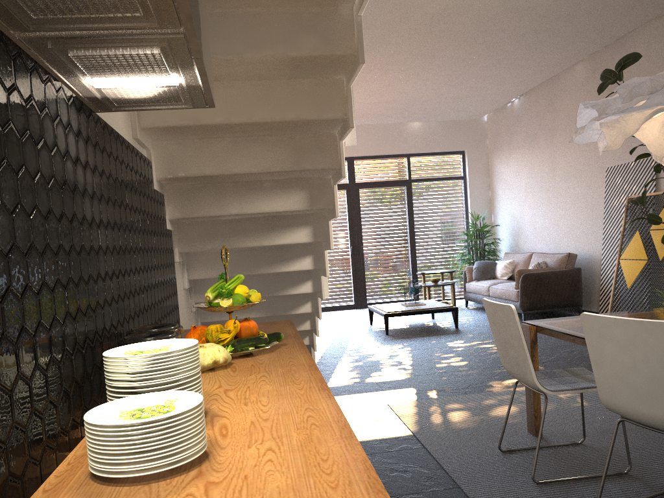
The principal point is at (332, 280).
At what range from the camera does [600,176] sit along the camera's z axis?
7.72 m

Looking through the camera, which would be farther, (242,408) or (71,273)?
(242,408)

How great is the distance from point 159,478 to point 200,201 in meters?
2.08

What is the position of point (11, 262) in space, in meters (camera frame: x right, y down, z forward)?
(-0.56, -0.03, 1.00)

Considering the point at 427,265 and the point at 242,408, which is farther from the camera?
the point at 427,265

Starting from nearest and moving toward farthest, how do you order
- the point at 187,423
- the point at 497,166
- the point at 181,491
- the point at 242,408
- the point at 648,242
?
the point at 181,491 < the point at 187,423 < the point at 242,408 < the point at 648,242 < the point at 497,166

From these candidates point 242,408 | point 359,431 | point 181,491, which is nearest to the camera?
point 181,491

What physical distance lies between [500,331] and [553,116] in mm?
6786

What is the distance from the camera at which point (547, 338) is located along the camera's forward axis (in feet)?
21.9

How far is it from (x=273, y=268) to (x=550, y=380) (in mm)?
1741

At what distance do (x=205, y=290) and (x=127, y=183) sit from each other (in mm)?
1868

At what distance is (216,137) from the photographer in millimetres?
2627

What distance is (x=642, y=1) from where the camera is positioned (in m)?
5.62

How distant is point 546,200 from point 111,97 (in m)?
8.68

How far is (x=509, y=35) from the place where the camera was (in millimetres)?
6324

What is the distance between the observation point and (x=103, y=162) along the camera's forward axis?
170 centimetres

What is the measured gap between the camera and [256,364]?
201 cm

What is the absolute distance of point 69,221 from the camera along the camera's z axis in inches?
52.7

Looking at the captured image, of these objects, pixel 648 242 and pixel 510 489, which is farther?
pixel 648 242

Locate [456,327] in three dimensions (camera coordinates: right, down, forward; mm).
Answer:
(1715, 652, 7931)

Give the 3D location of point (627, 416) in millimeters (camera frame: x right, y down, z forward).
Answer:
(1239, 571, 2409)

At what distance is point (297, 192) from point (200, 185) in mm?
496

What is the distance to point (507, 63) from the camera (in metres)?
7.37
